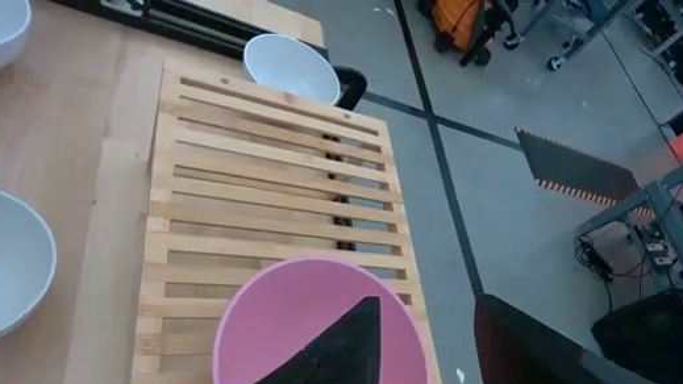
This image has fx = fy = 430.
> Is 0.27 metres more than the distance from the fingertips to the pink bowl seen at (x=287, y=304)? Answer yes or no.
Yes.
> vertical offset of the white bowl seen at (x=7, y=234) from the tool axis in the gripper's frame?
The TCP, moving up or down in the gripper frame to center on the white bowl seen at (x=7, y=234), needs to go 0.074 metres down.
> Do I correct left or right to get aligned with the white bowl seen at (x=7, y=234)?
In this image, the white bowl seen at (x=7, y=234) sits on the gripper's left.
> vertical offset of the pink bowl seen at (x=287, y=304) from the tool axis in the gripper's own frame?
The up/down offset of the pink bowl seen at (x=287, y=304) from the tool axis, in the gripper frame, is 0.095 metres down.
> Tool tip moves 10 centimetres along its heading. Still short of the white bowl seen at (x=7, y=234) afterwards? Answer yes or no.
Yes.
